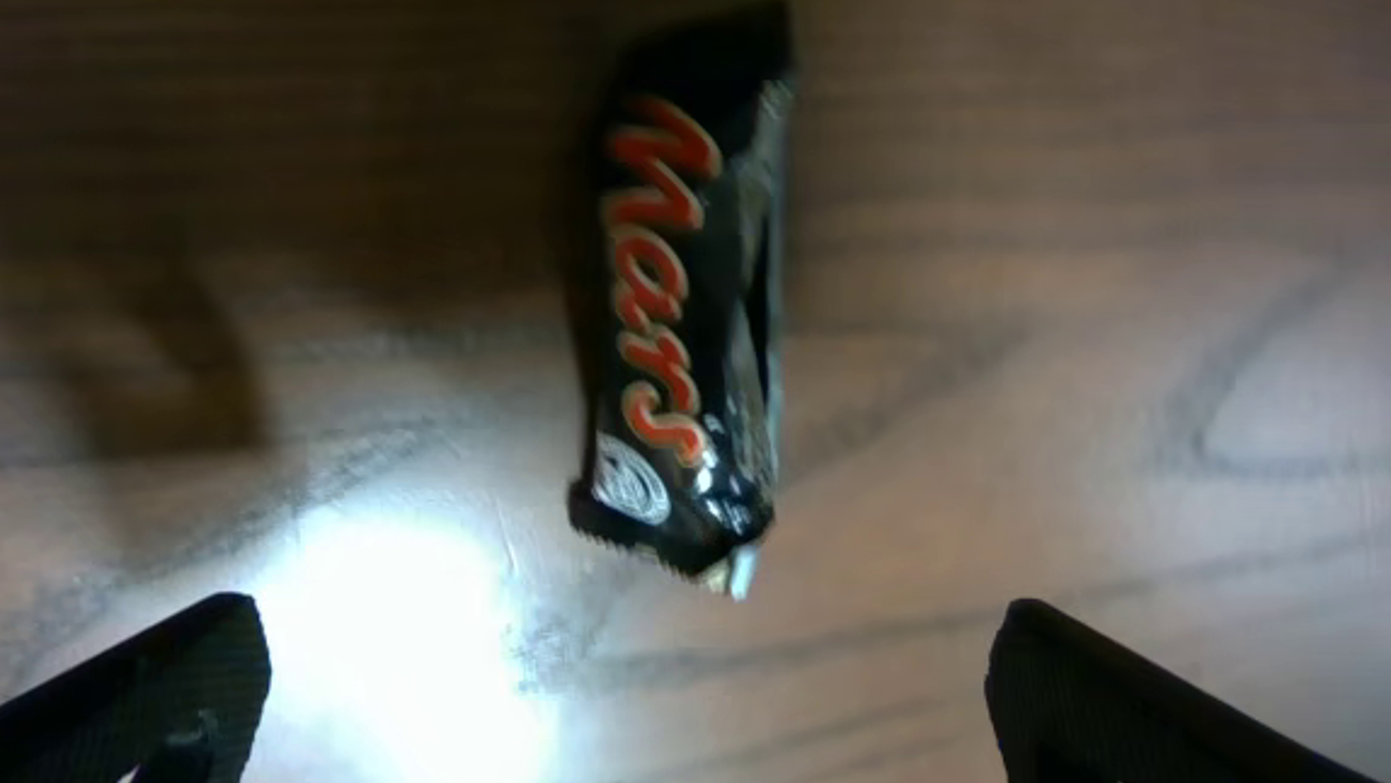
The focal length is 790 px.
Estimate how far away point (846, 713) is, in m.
0.162
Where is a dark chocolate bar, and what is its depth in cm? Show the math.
Position in the image: (672, 498)
Edges: (602, 287), (779, 299)
Span in pixels = √((779 − 602)² + (299 − 287)²) = 177 px
True span ≈ 2.6 cm
Depth = focal length × true span / span in pixels = 790 × 2.6 / 177 = 11.6 cm
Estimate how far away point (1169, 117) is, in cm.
14.8
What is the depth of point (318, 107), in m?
0.109
